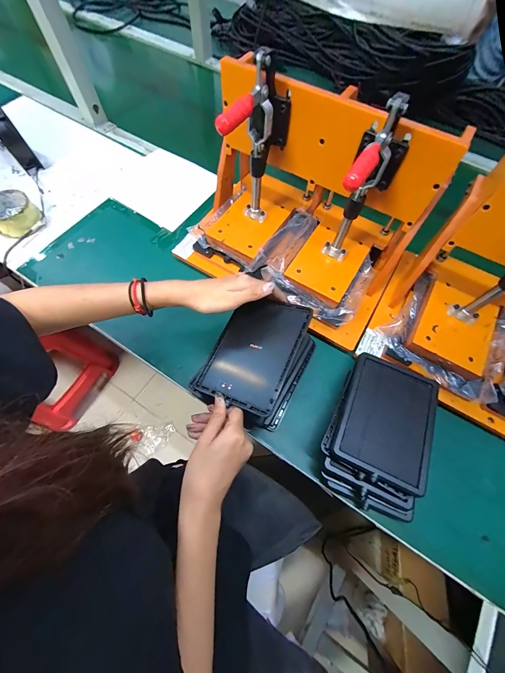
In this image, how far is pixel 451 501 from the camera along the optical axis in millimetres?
415

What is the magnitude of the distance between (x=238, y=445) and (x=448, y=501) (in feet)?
1.188

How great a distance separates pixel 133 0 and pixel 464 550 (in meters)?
1.840

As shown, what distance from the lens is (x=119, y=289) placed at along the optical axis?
344 millimetres

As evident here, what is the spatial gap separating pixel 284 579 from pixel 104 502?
0.965m

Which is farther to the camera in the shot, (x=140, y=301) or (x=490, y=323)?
(x=490, y=323)

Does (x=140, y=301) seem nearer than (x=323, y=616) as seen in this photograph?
Yes

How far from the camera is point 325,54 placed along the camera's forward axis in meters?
0.811

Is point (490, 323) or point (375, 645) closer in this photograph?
point (490, 323)

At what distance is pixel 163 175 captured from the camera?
66.8cm

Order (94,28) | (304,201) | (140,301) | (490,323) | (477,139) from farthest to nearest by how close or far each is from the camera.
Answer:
(94,28) > (477,139) > (304,201) > (490,323) > (140,301)

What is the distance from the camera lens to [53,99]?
30.33 inches

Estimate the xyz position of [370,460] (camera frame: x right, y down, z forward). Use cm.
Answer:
(15.0, 15.7, 34.1)

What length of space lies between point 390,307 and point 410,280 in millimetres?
56

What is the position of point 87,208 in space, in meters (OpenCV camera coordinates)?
(-0.367, -0.285, 0.599)

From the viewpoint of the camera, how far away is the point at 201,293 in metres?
0.353

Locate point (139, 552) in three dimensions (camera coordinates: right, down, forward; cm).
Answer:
(-10.8, 20.7, 25.8)

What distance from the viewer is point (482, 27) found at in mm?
1034

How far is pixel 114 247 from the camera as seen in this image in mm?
560

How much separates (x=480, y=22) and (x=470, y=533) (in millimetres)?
1680

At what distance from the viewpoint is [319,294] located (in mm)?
439

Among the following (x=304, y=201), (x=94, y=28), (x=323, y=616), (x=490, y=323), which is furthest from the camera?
(x=94, y=28)

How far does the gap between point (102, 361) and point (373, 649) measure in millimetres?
1376
